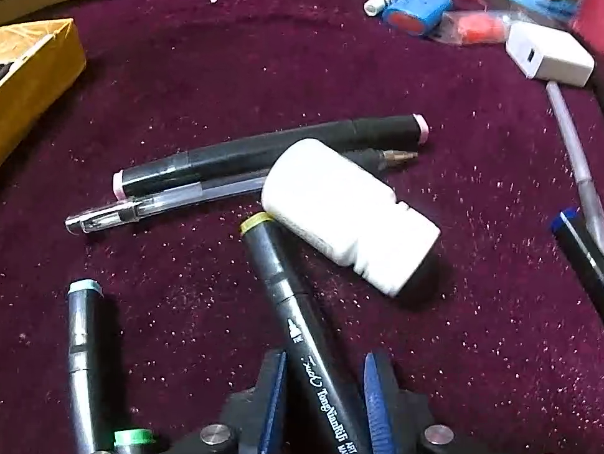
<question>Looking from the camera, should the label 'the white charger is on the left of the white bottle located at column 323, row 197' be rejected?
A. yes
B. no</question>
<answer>A</answer>
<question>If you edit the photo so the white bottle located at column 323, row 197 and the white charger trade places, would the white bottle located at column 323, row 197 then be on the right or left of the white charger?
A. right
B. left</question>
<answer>A</answer>
